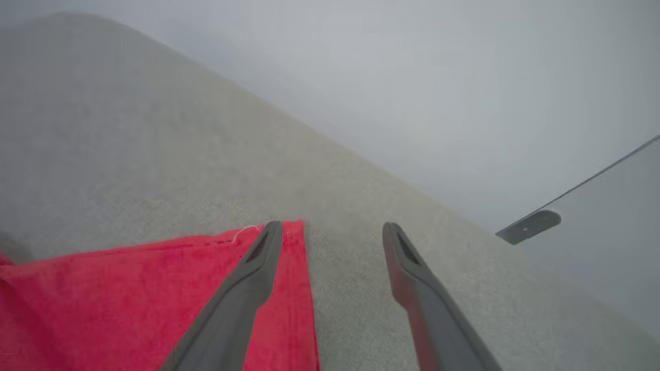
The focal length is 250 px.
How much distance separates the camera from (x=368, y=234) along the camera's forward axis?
25.3 cm

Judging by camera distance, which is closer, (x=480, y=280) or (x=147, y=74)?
(x=480, y=280)

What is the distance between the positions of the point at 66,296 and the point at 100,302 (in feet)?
0.09

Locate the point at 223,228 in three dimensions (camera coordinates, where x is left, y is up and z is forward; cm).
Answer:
(9.4, -3.9, 22.6)

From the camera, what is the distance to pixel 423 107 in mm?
385

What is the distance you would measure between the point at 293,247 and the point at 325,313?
60mm

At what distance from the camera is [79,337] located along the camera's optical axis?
16.8cm

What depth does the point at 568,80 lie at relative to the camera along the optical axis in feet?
0.89

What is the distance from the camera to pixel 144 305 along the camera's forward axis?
7.26 inches

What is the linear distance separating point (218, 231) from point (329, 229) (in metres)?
0.10

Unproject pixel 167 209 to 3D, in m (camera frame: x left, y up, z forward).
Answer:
(0.144, -0.022, 0.225)

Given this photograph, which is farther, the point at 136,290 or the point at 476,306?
the point at 476,306

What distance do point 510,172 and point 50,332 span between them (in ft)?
1.77

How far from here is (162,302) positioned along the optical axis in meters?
0.19

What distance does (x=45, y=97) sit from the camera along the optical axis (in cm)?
27.0

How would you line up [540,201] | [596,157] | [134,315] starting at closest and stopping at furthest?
[134,315] → [596,157] → [540,201]

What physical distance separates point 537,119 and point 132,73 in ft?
1.70

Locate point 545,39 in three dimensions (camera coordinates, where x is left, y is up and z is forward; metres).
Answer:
(-0.229, 0.155, 0.257)

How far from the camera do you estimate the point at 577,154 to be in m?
0.32

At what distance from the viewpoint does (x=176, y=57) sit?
34.7cm

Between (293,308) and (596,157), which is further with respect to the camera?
(596,157)

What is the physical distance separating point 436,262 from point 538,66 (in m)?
0.25

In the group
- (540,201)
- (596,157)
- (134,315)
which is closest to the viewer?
(134,315)
